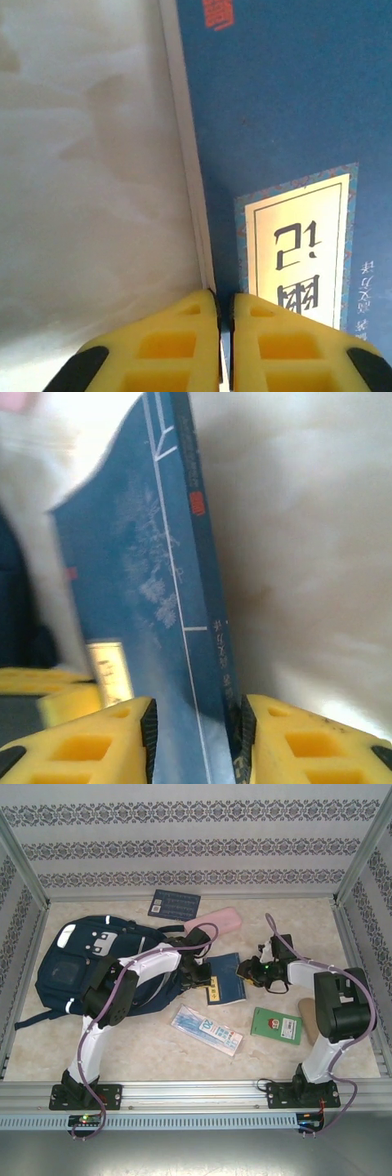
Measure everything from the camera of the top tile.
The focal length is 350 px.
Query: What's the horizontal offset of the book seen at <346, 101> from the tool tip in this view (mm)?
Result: Around 29 millimetres to the right.
